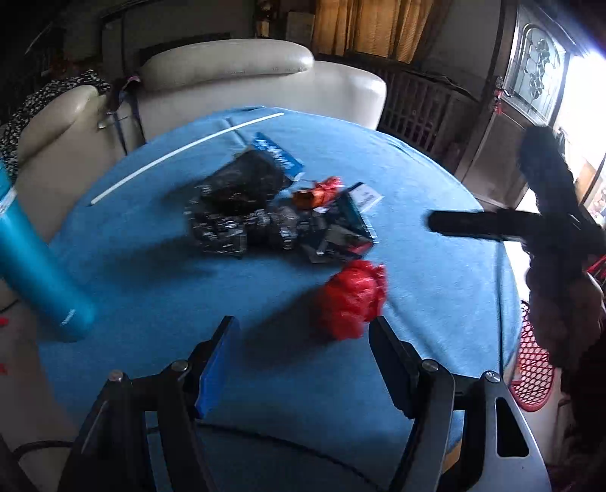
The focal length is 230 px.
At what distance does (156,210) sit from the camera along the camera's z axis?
28.2cm

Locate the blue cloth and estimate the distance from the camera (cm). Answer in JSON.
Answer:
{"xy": [152, 288], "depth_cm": 20.8}

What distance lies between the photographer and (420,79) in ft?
4.27

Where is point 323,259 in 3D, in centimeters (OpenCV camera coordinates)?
(2.3, -0.1, 25.4)

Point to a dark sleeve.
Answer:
[549,212]

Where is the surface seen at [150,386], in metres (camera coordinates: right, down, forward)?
(-0.055, 0.046, 0.062)

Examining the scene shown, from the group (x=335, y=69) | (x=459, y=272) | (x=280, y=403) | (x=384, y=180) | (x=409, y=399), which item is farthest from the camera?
(x=335, y=69)

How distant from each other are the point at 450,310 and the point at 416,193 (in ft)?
0.78

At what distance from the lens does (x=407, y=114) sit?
1617 millimetres

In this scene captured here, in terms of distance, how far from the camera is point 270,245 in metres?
0.26

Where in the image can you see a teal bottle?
(38,257)

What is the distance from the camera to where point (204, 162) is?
37.0 centimetres

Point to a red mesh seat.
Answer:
[530, 363]

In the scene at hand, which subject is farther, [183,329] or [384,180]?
[384,180]

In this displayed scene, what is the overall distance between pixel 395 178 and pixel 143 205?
0.44 meters

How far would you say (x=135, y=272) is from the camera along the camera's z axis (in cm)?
21.7

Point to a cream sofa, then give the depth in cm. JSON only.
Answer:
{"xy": [227, 68], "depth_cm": 44.9}

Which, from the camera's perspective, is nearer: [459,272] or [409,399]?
[409,399]

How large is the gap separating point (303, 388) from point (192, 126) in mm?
645

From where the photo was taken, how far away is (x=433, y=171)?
461mm

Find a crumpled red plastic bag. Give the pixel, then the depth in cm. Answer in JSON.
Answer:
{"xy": [350, 299], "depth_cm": 18.0}

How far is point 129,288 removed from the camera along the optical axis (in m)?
0.20

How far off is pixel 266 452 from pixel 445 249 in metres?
0.32
